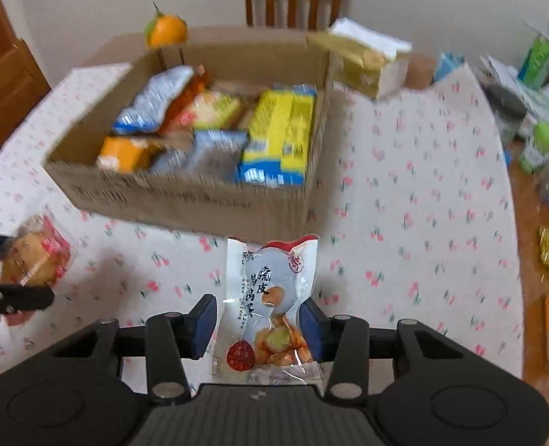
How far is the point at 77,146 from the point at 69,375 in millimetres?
301

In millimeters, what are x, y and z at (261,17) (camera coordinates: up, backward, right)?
(837, -1018, -39)

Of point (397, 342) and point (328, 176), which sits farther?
point (328, 176)

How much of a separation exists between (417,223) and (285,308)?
20.6 cm

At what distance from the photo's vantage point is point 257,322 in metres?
0.134

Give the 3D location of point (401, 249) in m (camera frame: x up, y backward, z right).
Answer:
(-0.024, -0.268, 0.121)

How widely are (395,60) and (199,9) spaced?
1.128m

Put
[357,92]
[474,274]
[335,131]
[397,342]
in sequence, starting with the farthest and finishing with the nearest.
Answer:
1. [357,92]
2. [335,131]
3. [474,274]
4. [397,342]

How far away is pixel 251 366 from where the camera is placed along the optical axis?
0.408 ft

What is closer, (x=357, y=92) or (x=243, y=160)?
(x=243, y=160)

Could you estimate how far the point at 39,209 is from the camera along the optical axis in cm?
29.2

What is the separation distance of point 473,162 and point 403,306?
0.233 m

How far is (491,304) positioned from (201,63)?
46.8 centimetres

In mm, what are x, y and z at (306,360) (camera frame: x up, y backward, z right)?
(-64, -130, 15)

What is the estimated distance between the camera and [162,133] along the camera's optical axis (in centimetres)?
31.3

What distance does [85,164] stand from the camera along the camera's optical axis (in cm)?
29.1

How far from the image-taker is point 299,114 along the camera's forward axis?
0.323 m

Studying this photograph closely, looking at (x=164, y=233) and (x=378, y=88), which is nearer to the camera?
(x=164, y=233)

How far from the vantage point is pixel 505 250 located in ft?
0.861

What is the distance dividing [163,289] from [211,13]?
130.8 cm

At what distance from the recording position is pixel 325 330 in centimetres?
9.9

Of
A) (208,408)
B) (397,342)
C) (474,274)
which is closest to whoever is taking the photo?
(208,408)

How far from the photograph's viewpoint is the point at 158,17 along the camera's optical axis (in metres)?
0.429
